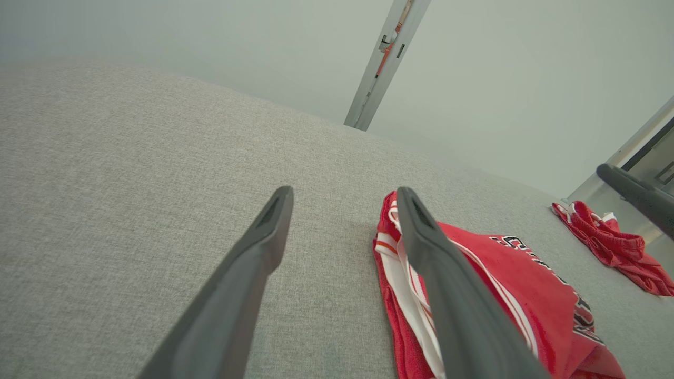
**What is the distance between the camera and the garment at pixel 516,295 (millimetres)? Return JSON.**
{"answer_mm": 206}

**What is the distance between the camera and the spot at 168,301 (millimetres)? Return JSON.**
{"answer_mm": 149}

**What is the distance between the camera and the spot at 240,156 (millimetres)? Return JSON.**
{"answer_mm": 267}

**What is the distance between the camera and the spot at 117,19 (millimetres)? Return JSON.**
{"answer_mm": 541}

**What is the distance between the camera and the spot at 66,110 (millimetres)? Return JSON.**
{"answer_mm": 235}

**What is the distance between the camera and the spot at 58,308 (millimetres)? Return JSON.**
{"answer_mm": 127}

